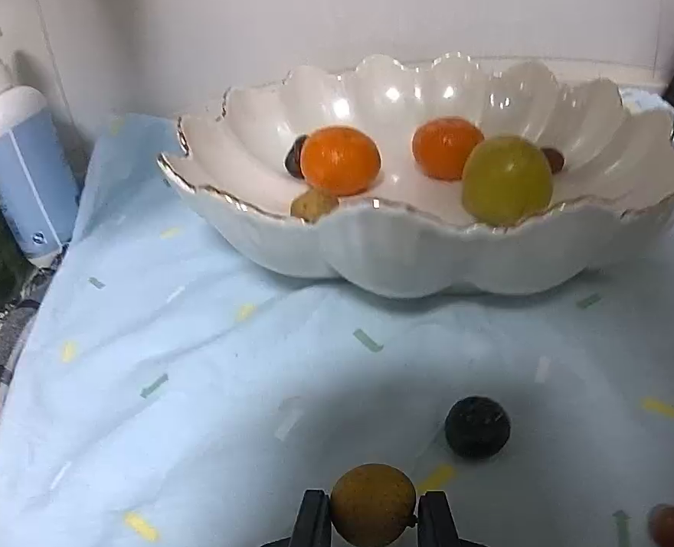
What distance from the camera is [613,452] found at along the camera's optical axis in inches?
5.21

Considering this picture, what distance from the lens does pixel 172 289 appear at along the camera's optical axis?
0.24m

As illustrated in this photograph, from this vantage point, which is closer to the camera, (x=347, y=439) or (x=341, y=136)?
(x=347, y=439)

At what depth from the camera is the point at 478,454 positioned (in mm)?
138

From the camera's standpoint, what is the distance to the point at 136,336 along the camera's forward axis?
214 millimetres

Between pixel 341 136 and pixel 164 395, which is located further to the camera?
pixel 341 136

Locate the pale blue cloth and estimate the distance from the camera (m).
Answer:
(196,402), 0.173 m

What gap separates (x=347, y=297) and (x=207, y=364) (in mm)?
68

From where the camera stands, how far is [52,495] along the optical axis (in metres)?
0.14

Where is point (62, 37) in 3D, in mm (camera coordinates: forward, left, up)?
(283, 207, 194)

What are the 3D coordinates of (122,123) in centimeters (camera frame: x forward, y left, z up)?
(32.5, 16.2, 12.3)

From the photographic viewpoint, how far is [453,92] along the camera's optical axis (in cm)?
34.8

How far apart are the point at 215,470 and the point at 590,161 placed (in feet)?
0.93

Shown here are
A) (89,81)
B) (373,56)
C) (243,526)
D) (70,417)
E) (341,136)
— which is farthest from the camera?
(373,56)

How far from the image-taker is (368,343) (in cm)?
18.9

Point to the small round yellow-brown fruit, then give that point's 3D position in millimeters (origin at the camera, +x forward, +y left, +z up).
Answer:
(374, 505), at (103, -9, -55)

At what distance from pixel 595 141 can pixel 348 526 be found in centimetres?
28.7

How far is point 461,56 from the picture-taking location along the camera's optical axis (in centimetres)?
35.1

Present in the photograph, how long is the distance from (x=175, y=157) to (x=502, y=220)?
0.17 m
